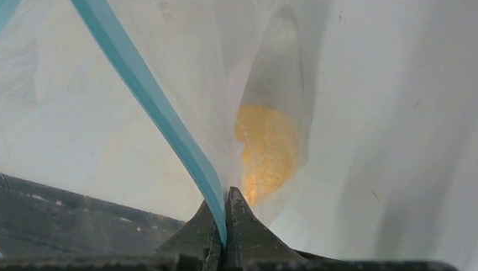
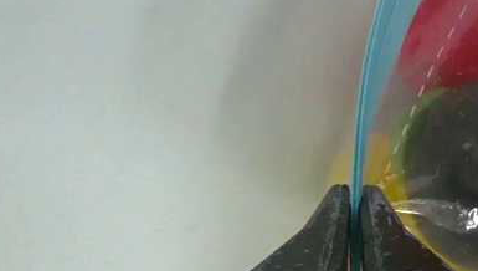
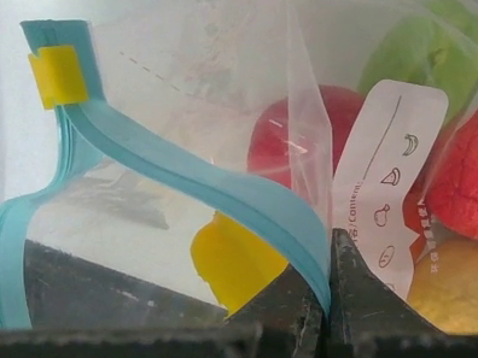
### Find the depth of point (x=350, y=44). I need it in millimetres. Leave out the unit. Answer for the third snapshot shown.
323

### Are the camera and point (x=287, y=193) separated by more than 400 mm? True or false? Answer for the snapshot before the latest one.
false

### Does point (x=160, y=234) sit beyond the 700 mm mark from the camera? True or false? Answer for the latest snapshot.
false

